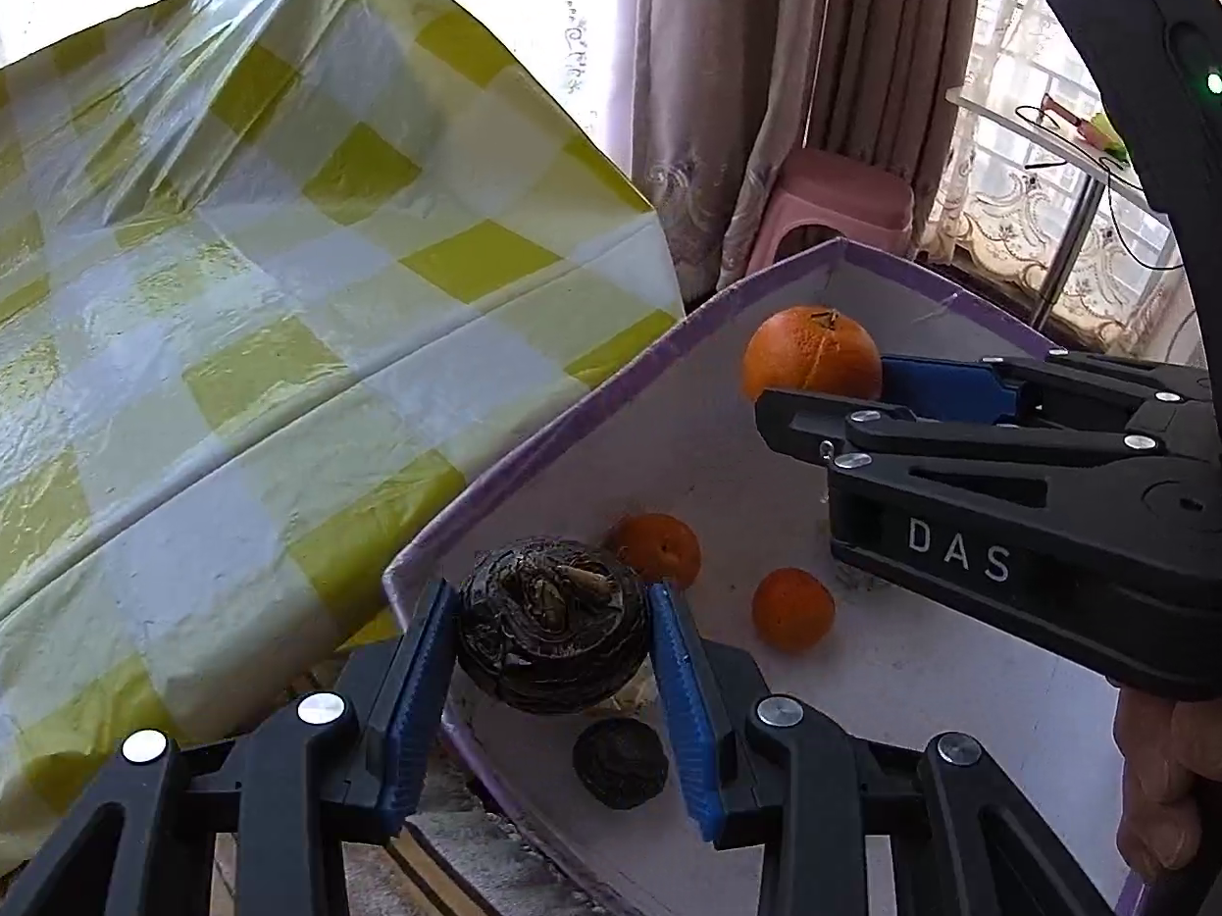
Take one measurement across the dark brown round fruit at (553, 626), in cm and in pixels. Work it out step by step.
Actual size ≈ 3.7 cm
Edge pixels: (553, 538), (553, 715)
Size in pixels = 715 − 538 = 177 px
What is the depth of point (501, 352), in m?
0.224
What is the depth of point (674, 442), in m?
0.273
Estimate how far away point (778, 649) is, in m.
0.255
